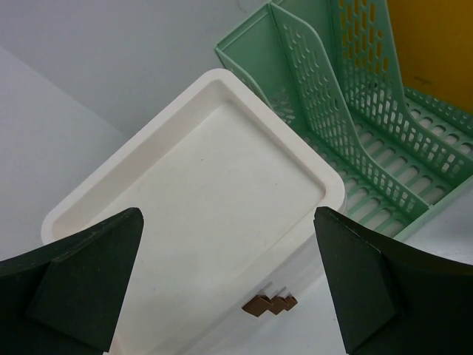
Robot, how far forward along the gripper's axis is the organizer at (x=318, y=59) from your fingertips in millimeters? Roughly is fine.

The remaining forward travel before the fingers are even with the organizer at (x=318, y=59) is 225 mm.

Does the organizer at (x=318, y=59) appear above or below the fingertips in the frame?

In the frame, the organizer at (x=318, y=59) is above the fingertips.

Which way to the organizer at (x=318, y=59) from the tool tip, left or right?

With the gripper as reference, the organizer at (x=318, y=59) sits to the right.

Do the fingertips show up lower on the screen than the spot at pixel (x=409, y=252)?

No.

